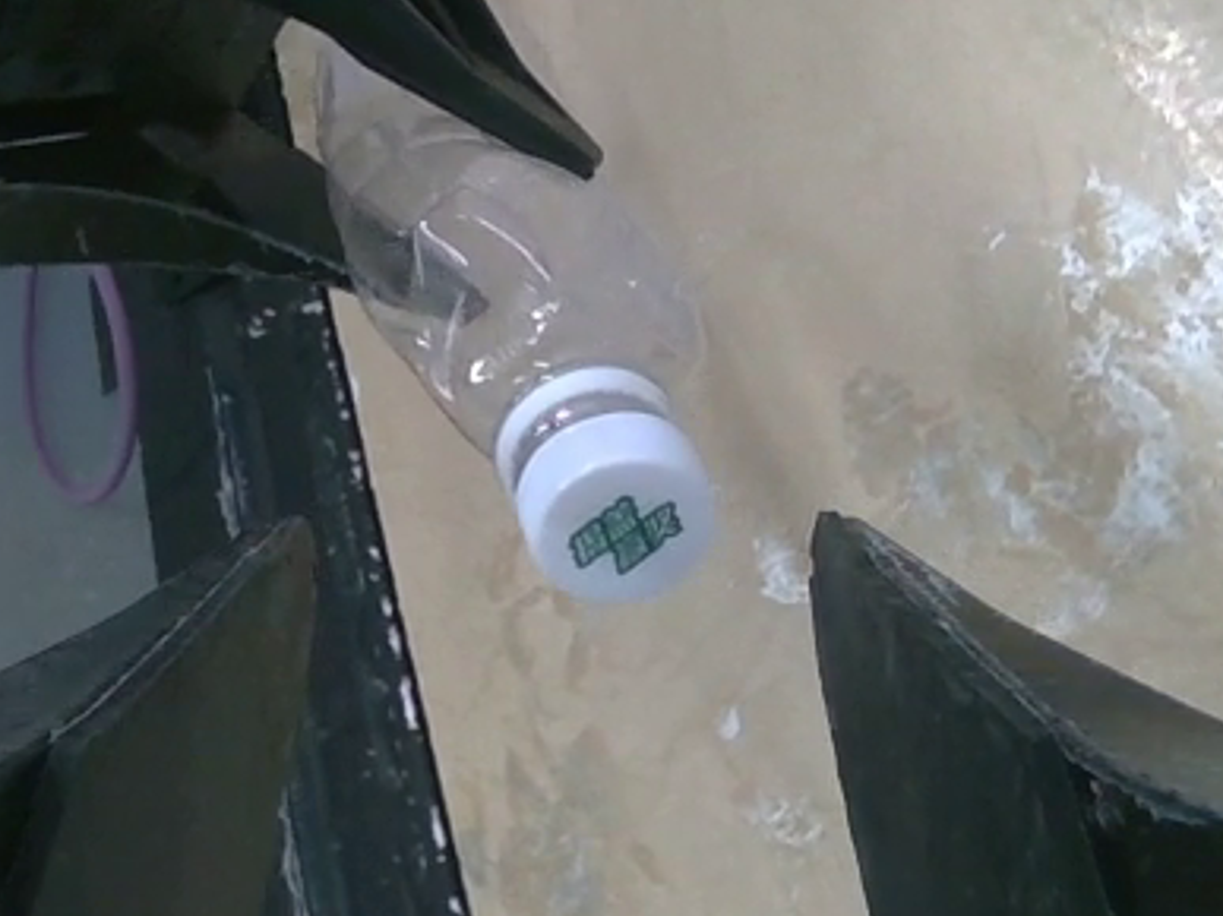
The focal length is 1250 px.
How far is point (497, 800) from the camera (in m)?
0.404
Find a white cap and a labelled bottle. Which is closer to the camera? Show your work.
White cap: at (617, 510), depth ~ 18.9 cm
Labelled bottle: at (532, 304), depth ~ 21.3 cm
Depths: 18.9 < 21.3
Answer: white cap
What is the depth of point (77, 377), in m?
0.573
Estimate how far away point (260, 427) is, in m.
0.503
